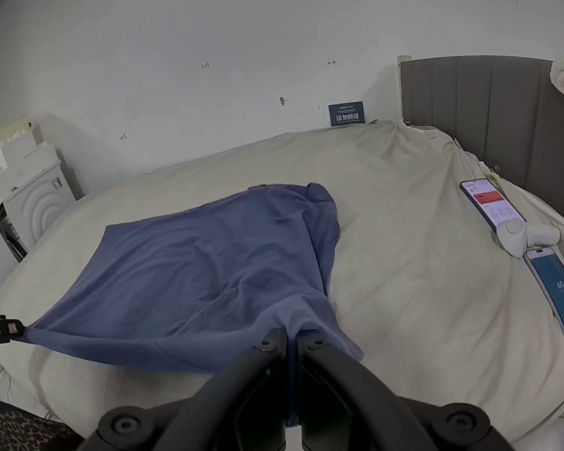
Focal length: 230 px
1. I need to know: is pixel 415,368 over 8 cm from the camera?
Yes
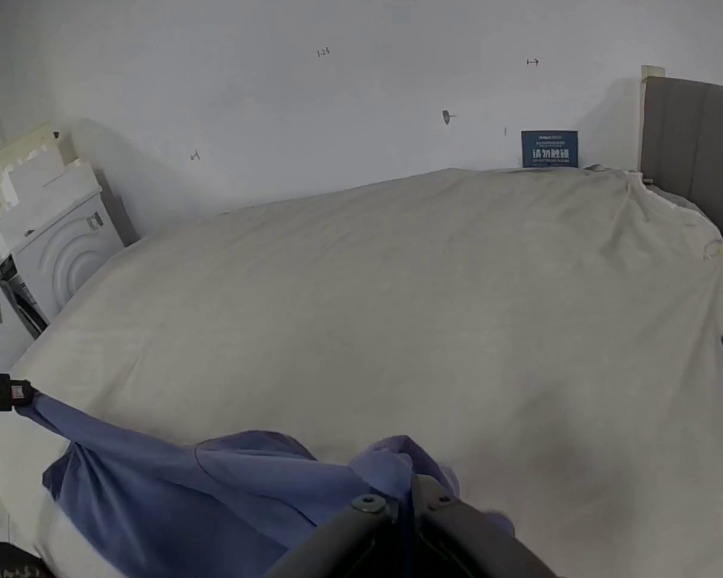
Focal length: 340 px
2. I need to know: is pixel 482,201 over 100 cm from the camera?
No
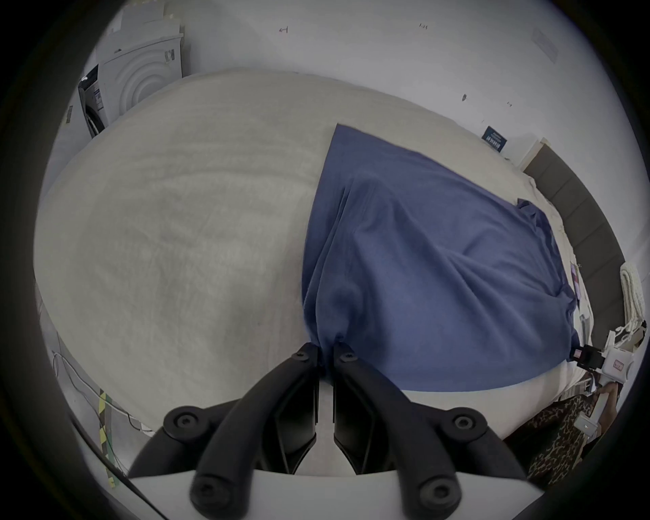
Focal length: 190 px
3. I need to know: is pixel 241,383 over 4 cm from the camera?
Yes
